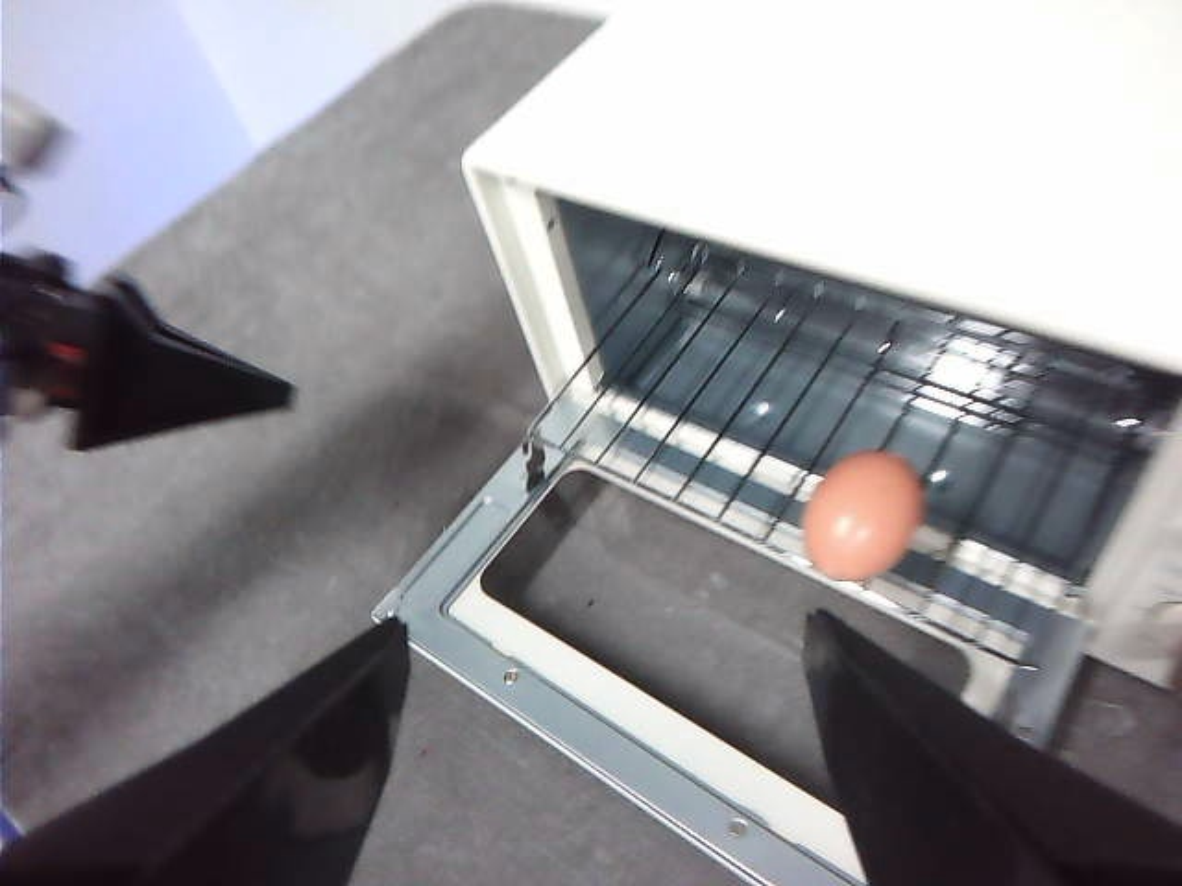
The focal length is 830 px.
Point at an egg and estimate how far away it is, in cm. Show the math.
Position in the image: (863, 515)
Opposite edges: (830, 577), (895, 454)
Size in the image = √((895 - 830)² + (577 - 454)²) = 139 px
Real size ≈ 5.8 cm
Distance from the camera = focal length · real size / size in the image = 830 · 5.8 / 139 = 34.6 cm
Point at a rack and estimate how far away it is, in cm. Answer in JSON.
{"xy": [735, 373], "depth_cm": 49.5}
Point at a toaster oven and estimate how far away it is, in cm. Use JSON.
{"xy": [802, 235], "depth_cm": 28.7}
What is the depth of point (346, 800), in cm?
9.9
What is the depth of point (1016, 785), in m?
0.075
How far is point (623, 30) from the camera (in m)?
0.393
